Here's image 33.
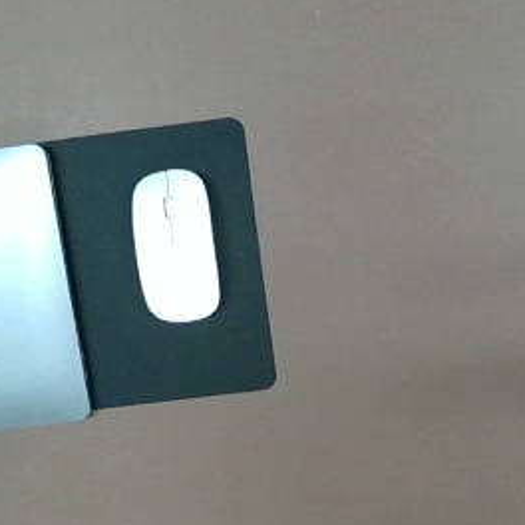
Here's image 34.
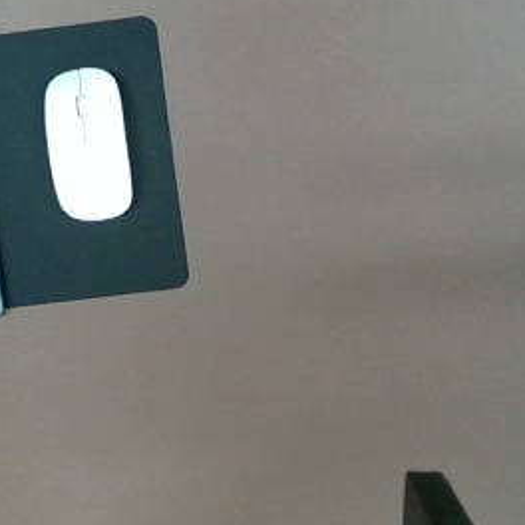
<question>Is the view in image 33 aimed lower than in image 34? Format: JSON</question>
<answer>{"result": "no"}</answer>
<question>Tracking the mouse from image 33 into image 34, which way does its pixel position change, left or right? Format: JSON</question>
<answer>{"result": "left"}</answer>
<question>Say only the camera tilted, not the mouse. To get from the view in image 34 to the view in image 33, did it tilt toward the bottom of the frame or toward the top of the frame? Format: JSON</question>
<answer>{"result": "toward the top of the frame"}</answer>
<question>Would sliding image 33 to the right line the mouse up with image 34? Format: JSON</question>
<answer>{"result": "no"}</answer>
